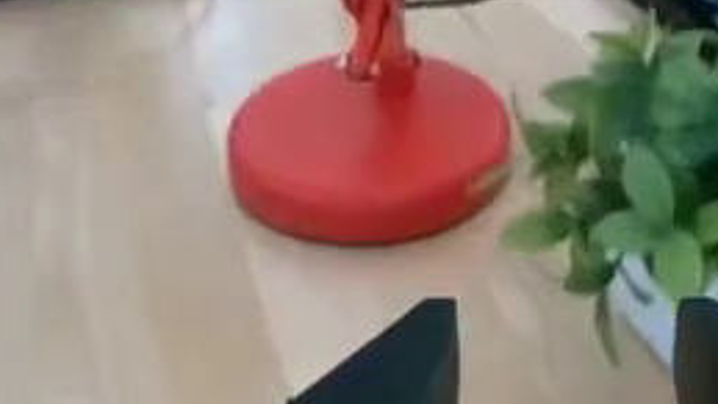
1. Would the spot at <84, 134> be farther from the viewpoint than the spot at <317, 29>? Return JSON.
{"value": false}
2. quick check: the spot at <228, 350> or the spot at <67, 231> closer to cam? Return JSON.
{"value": "spot at <228, 350>"}
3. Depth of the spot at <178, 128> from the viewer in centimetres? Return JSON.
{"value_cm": 51.6}
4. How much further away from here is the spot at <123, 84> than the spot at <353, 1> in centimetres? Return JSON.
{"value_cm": 13.1}
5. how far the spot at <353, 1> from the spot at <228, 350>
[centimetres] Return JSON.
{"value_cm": 17.1}
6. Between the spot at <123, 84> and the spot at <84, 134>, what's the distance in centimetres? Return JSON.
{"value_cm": 5.2}
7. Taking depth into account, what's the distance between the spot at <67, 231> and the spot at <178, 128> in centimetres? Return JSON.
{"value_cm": 9.3}
